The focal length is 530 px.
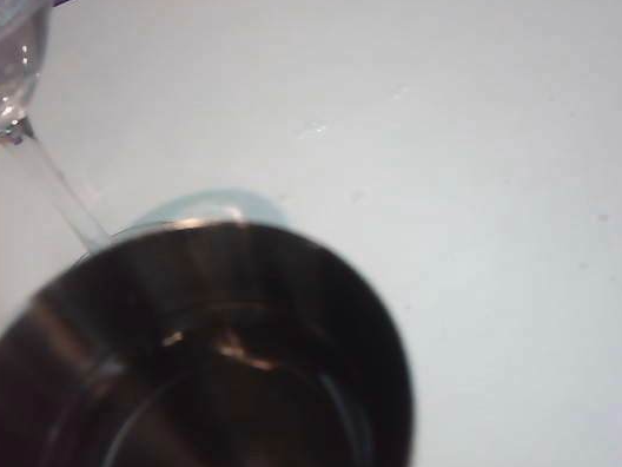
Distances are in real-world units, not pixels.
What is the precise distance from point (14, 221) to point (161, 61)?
0.137 m

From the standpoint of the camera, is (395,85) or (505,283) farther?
(395,85)

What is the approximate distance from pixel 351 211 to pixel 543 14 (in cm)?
17.3

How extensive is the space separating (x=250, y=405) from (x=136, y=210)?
120mm

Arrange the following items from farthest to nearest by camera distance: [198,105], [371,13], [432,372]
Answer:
[371,13] → [198,105] → [432,372]

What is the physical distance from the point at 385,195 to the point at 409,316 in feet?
0.202

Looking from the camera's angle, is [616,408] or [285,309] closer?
[616,408]

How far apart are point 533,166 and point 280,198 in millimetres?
110

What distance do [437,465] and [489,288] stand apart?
2.56 inches

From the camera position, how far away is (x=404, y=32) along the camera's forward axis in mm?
313

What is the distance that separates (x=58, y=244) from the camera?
0.829ft

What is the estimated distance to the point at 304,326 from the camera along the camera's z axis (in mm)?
194

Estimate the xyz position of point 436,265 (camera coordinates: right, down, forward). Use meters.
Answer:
(0.048, 0.012, 0.202)

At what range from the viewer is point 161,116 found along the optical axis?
30.6cm

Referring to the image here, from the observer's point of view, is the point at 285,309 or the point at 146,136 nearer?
the point at 285,309

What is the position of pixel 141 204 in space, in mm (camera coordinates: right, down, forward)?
(-80, -14, 259)

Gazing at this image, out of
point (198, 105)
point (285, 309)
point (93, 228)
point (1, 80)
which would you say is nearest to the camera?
point (1, 80)

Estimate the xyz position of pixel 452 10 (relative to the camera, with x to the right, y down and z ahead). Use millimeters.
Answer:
(85, -133, 318)

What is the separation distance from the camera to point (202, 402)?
18.6cm

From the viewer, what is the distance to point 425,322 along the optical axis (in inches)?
7.39

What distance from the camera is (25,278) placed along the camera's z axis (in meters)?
0.242

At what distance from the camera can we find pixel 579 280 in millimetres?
186

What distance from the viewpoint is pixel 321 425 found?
171 millimetres
